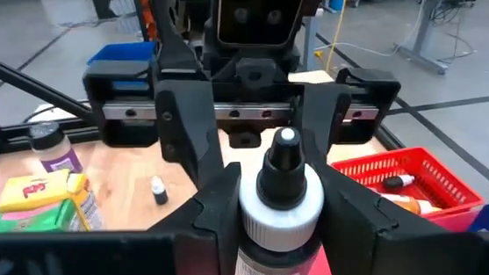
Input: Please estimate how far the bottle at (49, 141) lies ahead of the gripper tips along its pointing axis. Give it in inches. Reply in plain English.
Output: The along-axis distance from the fingertips to the bottle at (49, 141) works out to 10.9 inches.
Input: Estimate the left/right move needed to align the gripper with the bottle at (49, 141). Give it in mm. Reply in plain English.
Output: For the fingers to line up with the bottle at (49, 141), the hand should shift 298 millimeters to the left.
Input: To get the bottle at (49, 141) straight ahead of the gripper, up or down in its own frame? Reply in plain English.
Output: For pointing at the bottle at (49, 141), the required vertical shift in the gripper's frame is down.
